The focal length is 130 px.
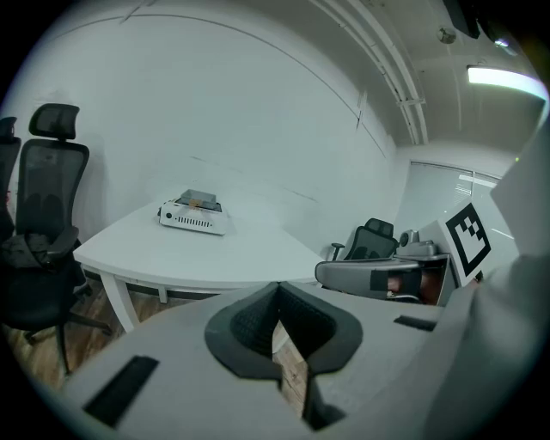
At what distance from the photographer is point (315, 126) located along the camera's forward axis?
3.038ft

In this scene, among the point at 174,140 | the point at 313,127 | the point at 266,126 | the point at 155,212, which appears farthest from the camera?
the point at 313,127

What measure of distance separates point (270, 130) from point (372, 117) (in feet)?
5.098

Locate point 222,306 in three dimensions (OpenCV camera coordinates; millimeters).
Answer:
(-32, 52, 66)

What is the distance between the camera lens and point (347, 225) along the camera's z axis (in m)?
1.502

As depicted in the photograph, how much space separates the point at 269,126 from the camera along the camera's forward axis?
78.3 centimetres

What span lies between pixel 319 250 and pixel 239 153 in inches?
48.69

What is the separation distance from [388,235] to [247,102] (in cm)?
193.2

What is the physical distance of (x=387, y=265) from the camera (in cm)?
8.3

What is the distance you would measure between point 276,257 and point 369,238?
4.903ft

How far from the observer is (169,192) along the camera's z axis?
25.63 inches

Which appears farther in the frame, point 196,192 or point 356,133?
point 356,133

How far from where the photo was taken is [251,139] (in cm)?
76.5

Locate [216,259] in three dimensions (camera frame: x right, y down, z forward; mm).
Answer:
(-191, 127, 383)

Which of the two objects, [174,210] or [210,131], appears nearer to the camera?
[174,210]

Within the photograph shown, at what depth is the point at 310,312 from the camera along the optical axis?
0.068 m

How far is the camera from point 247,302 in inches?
2.85

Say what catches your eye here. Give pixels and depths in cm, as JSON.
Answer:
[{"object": "white boxy appliance", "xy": [193, 214], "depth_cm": 45.9}, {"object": "white table", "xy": [214, 259], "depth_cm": 38.0}]
